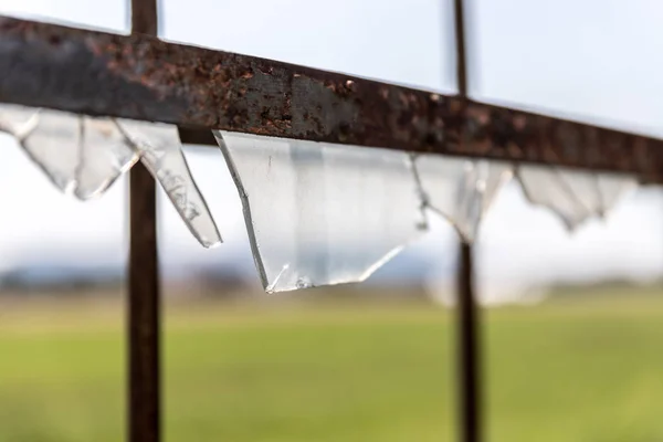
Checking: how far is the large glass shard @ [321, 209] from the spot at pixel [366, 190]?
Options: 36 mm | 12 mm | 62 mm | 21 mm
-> 36 mm
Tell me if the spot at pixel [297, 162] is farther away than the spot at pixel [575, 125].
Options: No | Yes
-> No
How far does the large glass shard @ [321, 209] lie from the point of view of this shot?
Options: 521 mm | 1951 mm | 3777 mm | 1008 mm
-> 521 mm
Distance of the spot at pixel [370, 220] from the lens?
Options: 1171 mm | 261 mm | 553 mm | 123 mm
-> 553 mm
